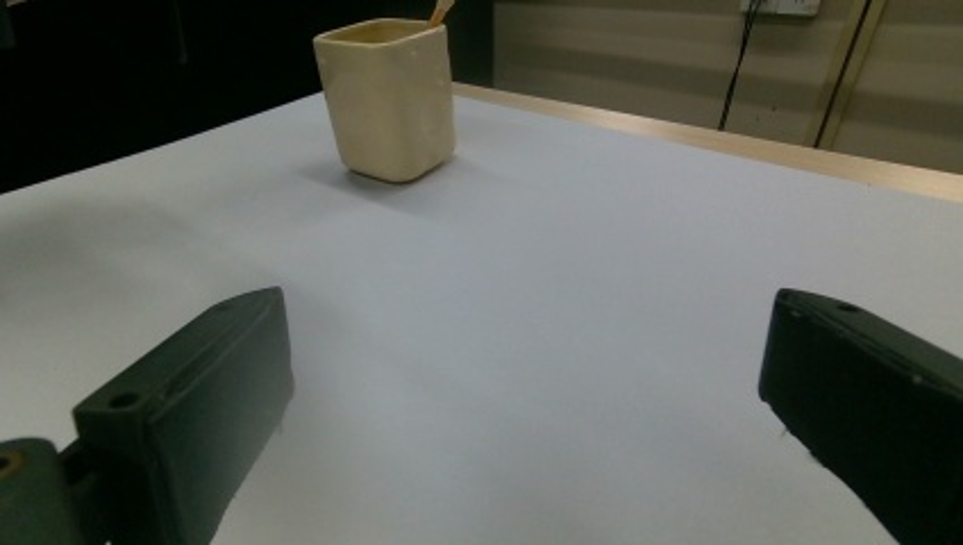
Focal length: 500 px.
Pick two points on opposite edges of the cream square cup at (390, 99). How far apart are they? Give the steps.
Physical span ≈ 9.9 cm
Endpoints: (327, 106), (451, 94)
Apparent span = √((451 - 327)² + (106 - 94)²) = 125 px
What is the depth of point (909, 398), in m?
0.06
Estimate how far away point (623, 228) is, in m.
0.34
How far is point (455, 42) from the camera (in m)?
1.29
